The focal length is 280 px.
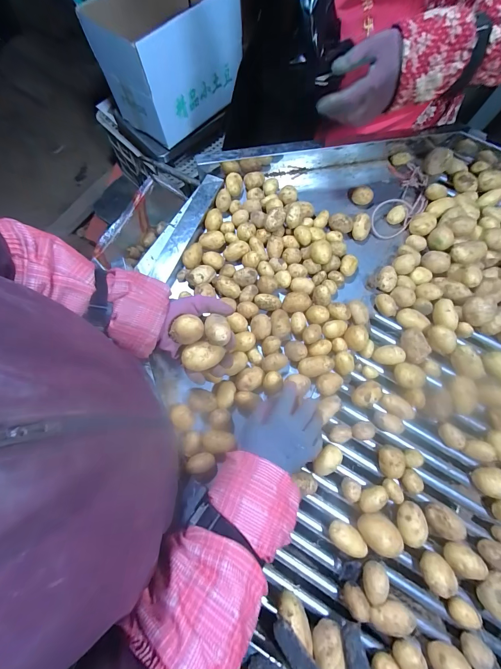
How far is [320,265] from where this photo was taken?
53.2 centimetres

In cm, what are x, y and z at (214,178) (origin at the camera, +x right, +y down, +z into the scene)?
(-7.4, -31.6, 57.9)

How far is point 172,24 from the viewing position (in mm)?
751

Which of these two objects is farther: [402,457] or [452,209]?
[452,209]

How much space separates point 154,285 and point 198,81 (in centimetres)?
86.6

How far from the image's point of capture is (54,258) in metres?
0.340

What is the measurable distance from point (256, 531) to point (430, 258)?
1.752ft

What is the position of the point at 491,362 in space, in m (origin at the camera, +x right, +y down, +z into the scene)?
(0.423, 0.049, 0.500)

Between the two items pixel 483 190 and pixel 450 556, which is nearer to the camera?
pixel 450 556

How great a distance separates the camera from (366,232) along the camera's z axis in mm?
559

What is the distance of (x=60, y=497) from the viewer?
0.490ft

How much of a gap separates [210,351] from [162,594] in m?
0.265

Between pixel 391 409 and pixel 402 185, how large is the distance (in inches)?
18.56

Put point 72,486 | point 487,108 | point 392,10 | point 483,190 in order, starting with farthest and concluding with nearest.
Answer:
1. point 487,108
2. point 483,190
3. point 392,10
4. point 72,486

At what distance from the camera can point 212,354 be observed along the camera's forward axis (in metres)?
0.420

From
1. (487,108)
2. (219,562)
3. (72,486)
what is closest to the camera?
(72,486)

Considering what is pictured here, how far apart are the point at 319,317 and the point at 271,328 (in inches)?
3.47

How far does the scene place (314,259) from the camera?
1.702 feet

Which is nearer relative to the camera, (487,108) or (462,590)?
(462,590)

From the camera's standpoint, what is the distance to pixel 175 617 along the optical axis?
0.794ft

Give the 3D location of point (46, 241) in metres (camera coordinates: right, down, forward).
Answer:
(-0.242, -0.110, 0.338)

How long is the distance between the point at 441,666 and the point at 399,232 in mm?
678

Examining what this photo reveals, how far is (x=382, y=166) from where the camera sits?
2.037 feet
